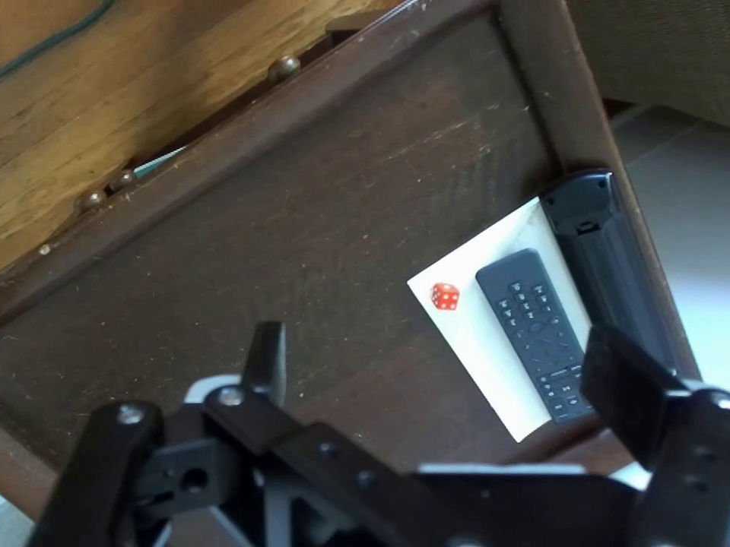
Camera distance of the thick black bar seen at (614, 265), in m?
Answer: roughly 0.404 metres
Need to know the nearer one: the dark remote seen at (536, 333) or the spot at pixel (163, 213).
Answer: the spot at pixel (163, 213)
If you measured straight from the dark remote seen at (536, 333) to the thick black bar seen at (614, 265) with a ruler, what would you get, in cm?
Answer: roughly 7.3 centimetres
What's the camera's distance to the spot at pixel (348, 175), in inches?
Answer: roughly 15.0 inches
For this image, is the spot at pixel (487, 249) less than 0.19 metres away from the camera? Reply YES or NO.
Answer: NO
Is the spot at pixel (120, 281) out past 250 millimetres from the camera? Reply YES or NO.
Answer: YES
